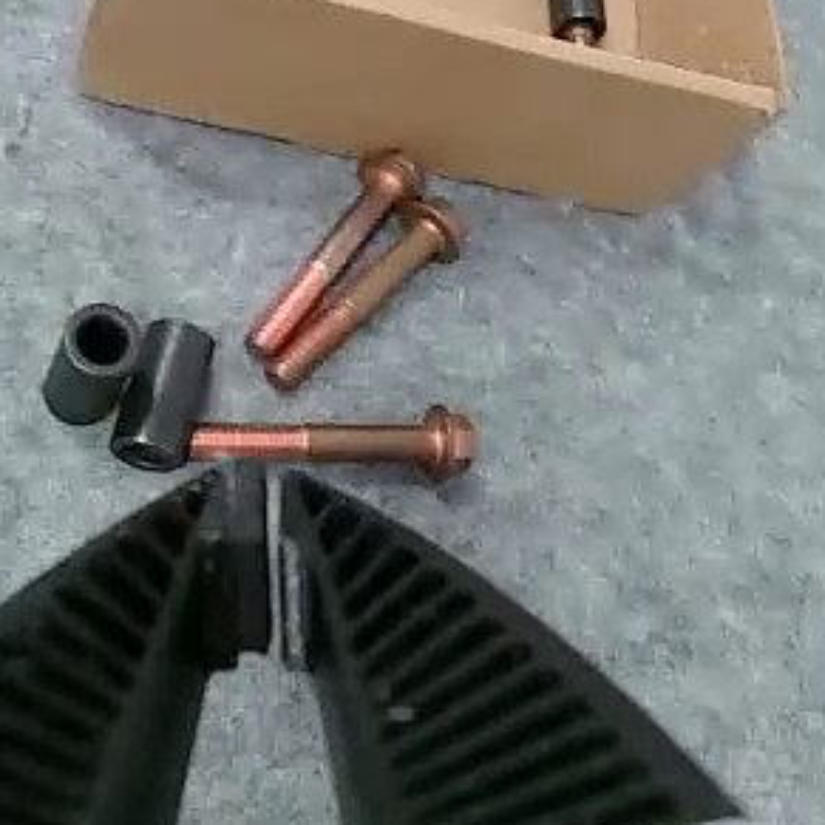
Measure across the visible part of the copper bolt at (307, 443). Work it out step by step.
Real span ≈ 7.0 cm
Endpoints: (191, 443), (474, 443)
Span in the image = 474 - 191 = 283 px
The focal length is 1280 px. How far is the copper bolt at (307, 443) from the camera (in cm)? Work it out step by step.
Depth = focal length × real span / span in the image = 1280 × 7.0 / 283 = 31.7 cm
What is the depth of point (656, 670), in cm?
31.8
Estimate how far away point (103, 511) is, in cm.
28.9
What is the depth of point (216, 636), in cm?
12.1
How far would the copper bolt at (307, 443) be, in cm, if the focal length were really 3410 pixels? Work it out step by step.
Depth = focal length × real span / span in the image = 3410 × 7.0 / 283 = 84.3 cm
